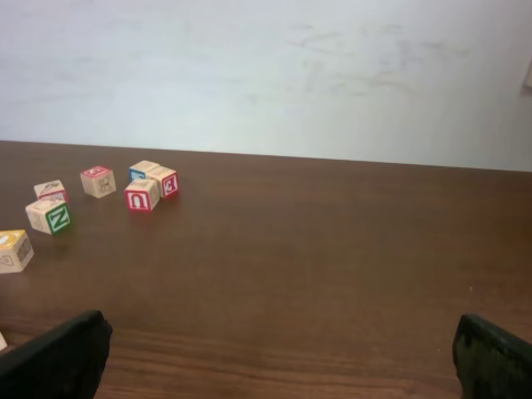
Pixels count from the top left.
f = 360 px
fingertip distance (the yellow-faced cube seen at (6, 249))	35.6 cm.
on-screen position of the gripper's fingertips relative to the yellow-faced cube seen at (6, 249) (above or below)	Below.
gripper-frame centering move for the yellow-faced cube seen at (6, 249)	26.1 cm left and 11.4 cm down.
